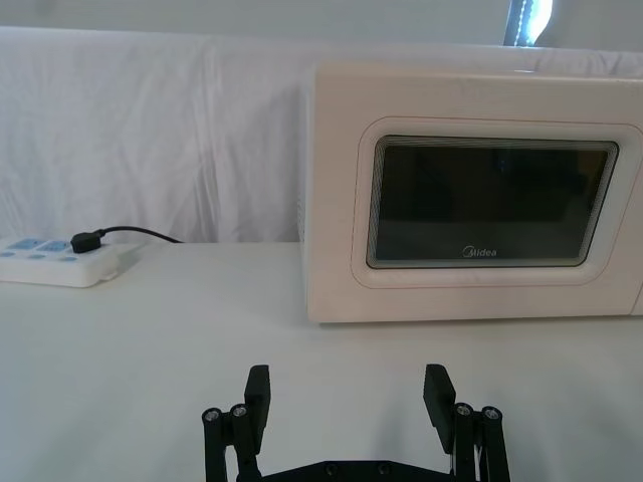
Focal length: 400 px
| deeper of the white power strip at pixel (56, 262) and the surface at (246, 111) | The surface at (246, 111). |
| Euclidean the white power strip at pixel (56, 262)–the surface at (412, 393) | 43.0 cm. |
| camera-to-surface at (476, 133) distance | 33.7 cm. |
| viewer distance to the surface at (574, 241) | 39.7 cm. |
| measured distance the surface at (516, 445) to the surface at (330, 100) | 29.0 cm. |
